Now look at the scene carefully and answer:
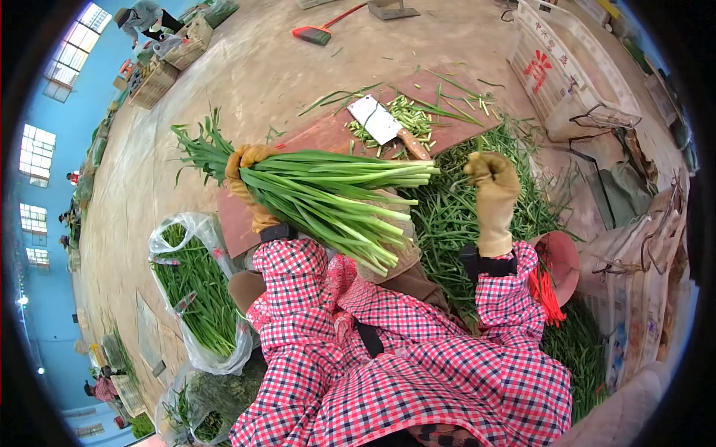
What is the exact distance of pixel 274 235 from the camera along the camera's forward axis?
0.335 m

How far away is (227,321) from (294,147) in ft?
2.266

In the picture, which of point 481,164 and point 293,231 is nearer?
point 481,164

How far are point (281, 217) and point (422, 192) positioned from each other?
0.503m

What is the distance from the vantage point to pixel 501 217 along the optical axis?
27.8cm

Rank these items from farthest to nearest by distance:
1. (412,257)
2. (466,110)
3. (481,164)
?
(466,110) → (412,257) → (481,164)

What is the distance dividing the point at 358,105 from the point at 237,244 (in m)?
0.555

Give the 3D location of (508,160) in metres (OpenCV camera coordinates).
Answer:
(0.214, -0.096, 0.261)

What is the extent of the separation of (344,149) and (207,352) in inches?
37.64

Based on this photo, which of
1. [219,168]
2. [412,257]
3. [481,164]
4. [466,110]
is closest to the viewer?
[481,164]

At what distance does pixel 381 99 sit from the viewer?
0.581 meters

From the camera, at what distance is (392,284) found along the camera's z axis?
43.3 centimetres

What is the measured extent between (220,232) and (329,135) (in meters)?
0.526

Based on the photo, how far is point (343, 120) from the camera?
59.3 cm

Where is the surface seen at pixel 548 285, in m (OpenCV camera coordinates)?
(0.758, 0.222, 0.647)

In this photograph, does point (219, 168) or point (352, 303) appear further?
point (352, 303)

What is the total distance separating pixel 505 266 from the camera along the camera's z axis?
0.975 feet

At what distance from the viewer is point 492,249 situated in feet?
0.978

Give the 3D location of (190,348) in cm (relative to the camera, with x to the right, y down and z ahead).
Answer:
(-61.8, 44.6, 59.7)

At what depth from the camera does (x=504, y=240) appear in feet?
0.930

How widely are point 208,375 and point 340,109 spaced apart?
1.106 meters

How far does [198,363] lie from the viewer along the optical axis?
1.904 feet

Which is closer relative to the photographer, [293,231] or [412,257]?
[293,231]
